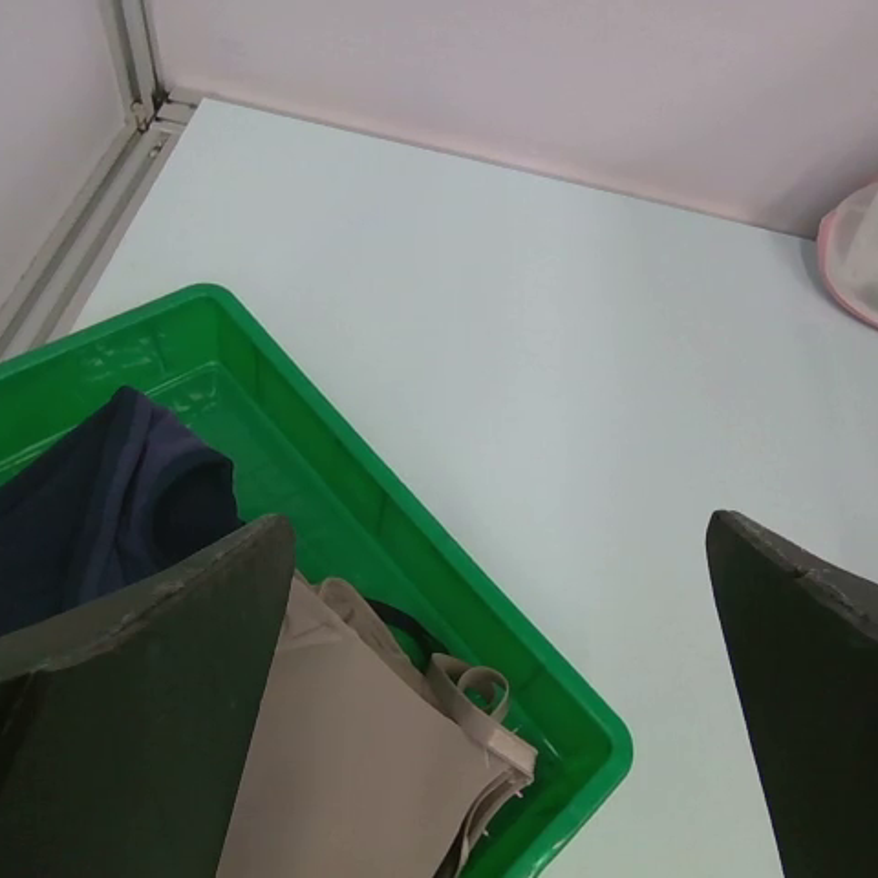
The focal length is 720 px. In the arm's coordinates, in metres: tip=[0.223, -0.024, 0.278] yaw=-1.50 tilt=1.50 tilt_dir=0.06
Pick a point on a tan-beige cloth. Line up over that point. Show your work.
Tan-beige cloth: at (355, 752)
Where the gripper would land: (406, 748)
Offset right in the picture ≈ -0.021 m
Offset up in the picture ≈ -0.004 m
Picture right, in the arm's axes = (cos(yaw), sin(yaw)) = (cos(-1.50), sin(-1.50)) = (0.071, -0.997)
Picture up, in the arm's axes = (-sin(yaw), cos(yaw)) = (0.997, 0.071)
Move = offset right · picture right + offset up · picture up = -0.021 · (0.071, -0.997) + (-0.004) · (0.997, 0.071) = (-0.005, 0.021) m
Goal = tip + move = (0.223, -0.024) + (-0.005, 0.021) = (0.218, -0.003) m
Distance to move = √((-0.005)² + 0.021²) = 0.022 m
Already lined up (within 0.02 m)? 0.022 ≥ 0.02, so no
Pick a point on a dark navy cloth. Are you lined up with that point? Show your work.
Dark navy cloth: at (81, 524)
Where the gripper would land: (406, 748)
Offset right in the picture ≈ -0.153 m
Offset up in the picture ≈ 0.083 m
Picture right, in the arm's axes = (cos(yaw), sin(yaw)) = (cos(-1.50), sin(-1.50)) = (0.071, -0.997)
Picture up, in the arm's axes = (-sin(yaw), cos(yaw)) = (0.997, 0.071)
Move = offset right · picture right + offset up · picture up = -0.153 · (0.071, -0.997) + 0.083 · (0.997, 0.071) = (0.072, 0.158) m
Goal = tip + move = (0.223, -0.024) + (0.072, 0.158) = (0.295, 0.134) m
Distance to move = √(0.072² + 0.158²) = 0.174 m
Lined up (within 0.02 m)? 0.174 ≥ 0.02, so no
